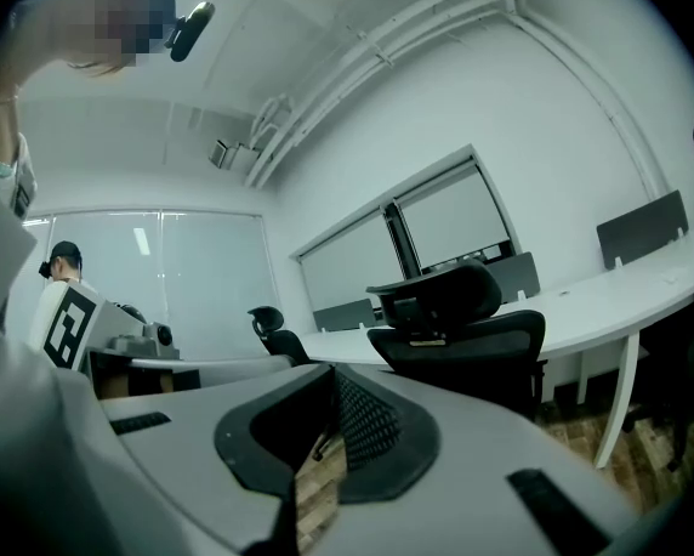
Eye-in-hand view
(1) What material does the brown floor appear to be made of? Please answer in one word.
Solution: Wood
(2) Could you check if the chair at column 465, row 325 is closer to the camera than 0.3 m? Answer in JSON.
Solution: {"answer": false}
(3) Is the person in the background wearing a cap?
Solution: Yes, a dark cap.
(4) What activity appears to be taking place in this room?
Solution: People appear to be handling or operating camera-equipped devices in an office, although the exact task is unclear.
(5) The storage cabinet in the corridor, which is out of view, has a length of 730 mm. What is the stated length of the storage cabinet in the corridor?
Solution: The stated length of the storage cabinet is 730 mm.
